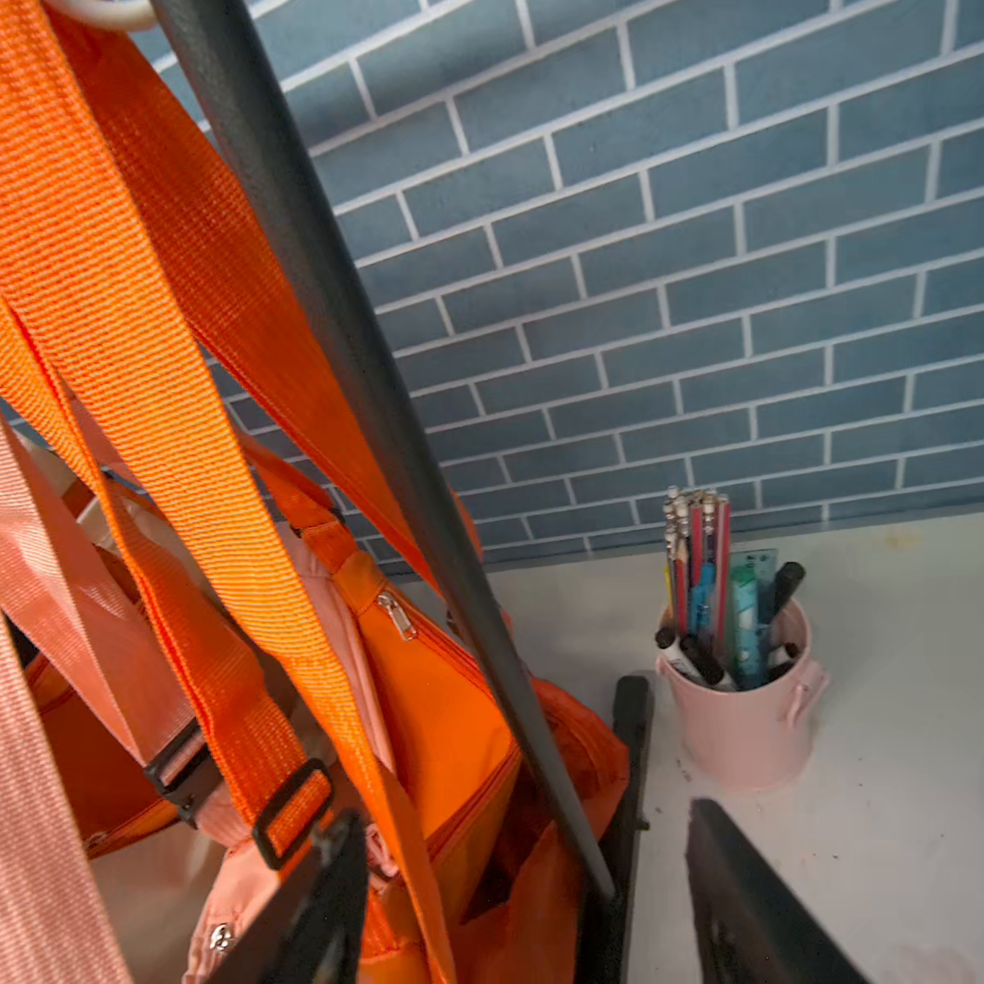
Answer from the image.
Question: Tell me the sideways distance I'd have to cover to line up with the pink pen cup at (743, 724). Reply in plain English.
Answer: Should be 14.2 centimetres to the right.

Question: What's the approach distance from the fingertips to the pink pen cup at (743, 724)? Reply in plain English.
Answer: 19.3 centimetres.

